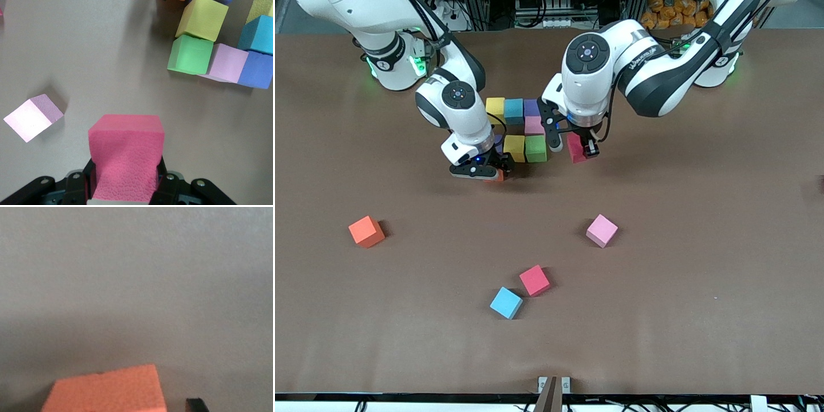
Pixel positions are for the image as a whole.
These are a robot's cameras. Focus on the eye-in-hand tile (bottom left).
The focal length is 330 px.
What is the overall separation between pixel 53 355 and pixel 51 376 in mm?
12

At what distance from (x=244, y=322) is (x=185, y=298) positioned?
37mm

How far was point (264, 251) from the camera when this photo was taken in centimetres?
19.4

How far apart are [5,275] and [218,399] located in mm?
145

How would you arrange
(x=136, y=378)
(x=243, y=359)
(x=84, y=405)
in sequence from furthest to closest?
(x=243, y=359)
(x=136, y=378)
(x=84, y=405)

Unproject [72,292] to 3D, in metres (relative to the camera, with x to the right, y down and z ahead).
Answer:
(-0.036, -0.010, 0.185)

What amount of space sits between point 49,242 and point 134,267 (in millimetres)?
51

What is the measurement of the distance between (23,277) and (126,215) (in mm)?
69

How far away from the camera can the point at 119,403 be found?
6.03 inches

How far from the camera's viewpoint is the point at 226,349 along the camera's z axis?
0.201 metres

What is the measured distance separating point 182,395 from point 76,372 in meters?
0.064

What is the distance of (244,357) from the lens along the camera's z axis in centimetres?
20.2

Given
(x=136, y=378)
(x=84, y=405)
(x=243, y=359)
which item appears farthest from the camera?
(x=243, y=359)

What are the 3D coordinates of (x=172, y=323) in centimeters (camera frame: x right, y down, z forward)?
(2.1, 0.8, 19.5)

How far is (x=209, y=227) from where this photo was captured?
0.191 m

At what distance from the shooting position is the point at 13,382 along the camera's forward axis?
187 millimetres

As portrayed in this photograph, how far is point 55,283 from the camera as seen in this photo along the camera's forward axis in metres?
0.183

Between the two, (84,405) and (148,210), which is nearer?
(84,405)

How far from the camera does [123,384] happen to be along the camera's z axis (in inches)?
6.81

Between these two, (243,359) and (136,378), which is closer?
(136,378)

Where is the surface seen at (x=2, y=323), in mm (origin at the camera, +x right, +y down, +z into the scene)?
(-76, 8, 183)

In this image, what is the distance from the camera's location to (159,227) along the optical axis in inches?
7.43

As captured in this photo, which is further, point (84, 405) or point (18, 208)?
point (18, 208)
